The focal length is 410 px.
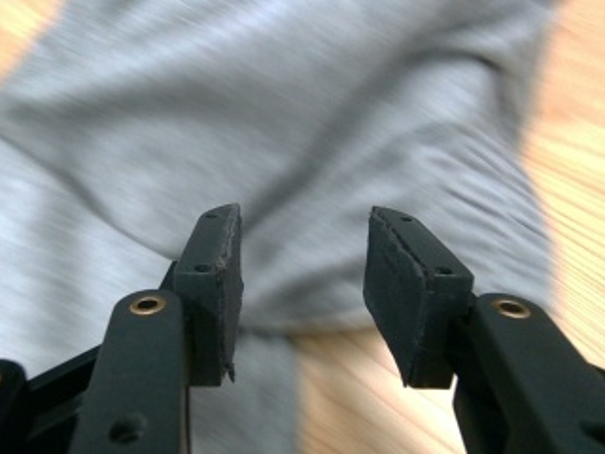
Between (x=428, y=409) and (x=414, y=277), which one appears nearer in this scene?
(x=414, y=277)

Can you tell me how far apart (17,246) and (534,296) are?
18.1 centimetres

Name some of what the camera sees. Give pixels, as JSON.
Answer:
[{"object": "blurred cloth", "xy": [250, 122]}]

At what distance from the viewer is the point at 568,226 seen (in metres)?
0.160

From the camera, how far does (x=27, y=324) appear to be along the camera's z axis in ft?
0.422

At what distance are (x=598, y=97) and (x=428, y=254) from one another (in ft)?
0.552

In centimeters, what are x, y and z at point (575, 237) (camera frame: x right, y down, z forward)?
(9.9, 0.4, 15.7)

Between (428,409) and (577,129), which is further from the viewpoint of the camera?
(577,129)

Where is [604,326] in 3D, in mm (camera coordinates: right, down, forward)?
(97, 32, 140)

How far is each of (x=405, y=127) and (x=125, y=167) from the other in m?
0.114

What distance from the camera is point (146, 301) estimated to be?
6.9cm

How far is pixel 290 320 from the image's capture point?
0.441ft

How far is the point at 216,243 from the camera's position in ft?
0.272

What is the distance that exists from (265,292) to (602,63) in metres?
0.195

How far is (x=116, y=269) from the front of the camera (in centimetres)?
15.0

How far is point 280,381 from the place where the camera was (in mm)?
133

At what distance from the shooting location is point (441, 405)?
12.8 cm

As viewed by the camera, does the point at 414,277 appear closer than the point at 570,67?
Yes
